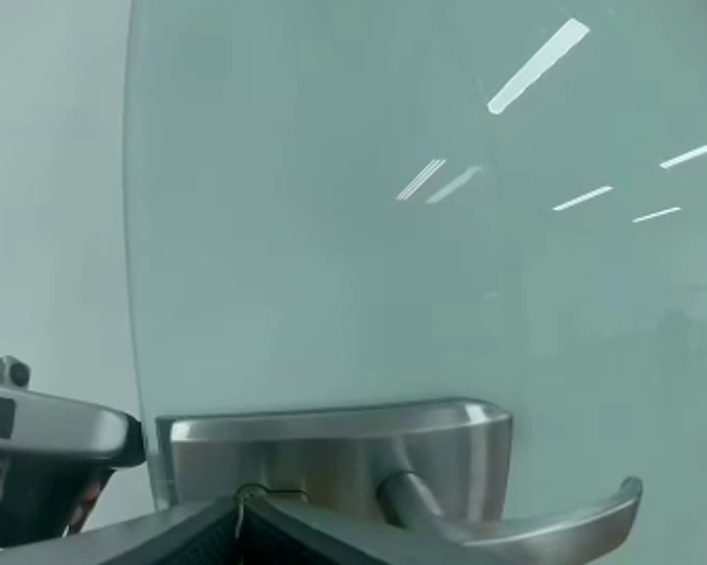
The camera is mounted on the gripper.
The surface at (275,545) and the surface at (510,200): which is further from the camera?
surface at (510,200)
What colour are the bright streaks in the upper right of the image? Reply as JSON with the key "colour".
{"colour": "white"}
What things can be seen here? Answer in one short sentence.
A glass panel with a metal lock plate and lever, reflected ceiling lights, dark gripper jaws and a grey and black device at the left edge.
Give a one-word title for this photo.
Door
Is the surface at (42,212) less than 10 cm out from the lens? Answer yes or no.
No.
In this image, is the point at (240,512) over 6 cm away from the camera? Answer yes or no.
Yes.
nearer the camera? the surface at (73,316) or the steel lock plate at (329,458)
steel lock plate at (329,458)
